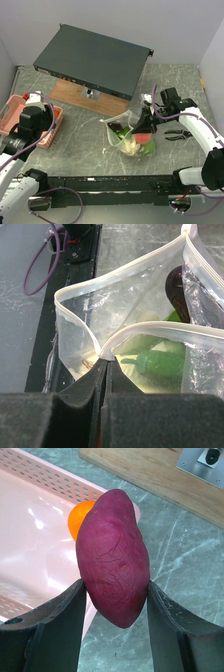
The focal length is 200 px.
Is the pink basket at pixel x=45, y=478 in excess of 60 centimetres from the lens? Reply YES or NO.
NO
Is the spot at x=76, y=488 out past 20 centimetres from the camera? Reply YES or NO.
YES
depth from camera for the spot at x=91, y=484
I need it in centimetres. A rough figure will do. Say it as you would aloud.
Twenty-eight centimetres
What distance separates the spot at x=103, y=648 from the camera in centimetres? A rough figure will do. Say it as you would aloud.
Thirty-two centimetres
How much is the distance from the pink basket at pixel x=45, y=478 to the spot at x=37, y=650 in centimetres? A rough figure will do. Say it as you would aloud.
Thirty-one centimetres
